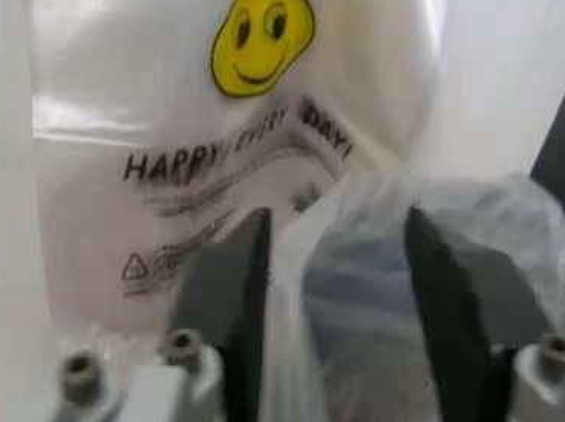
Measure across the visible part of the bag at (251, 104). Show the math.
Real span ≈ 25.7 cm
Edge pixels: (34, 104), (429, 104)
Span in pixels = 429 − 34 = 395 px
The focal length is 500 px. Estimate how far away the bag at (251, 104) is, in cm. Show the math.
Depth = focal length × real span / span in pixels = 500 × 25.7 / 395 = 32.5 cm
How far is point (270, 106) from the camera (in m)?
0.387
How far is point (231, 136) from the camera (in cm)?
36.1
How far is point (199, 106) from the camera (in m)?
0.325
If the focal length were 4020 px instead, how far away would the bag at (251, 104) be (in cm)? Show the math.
Depth = focal length × real span / span in pixels = 4020 × 25.7 / 395 = 261.6 cm
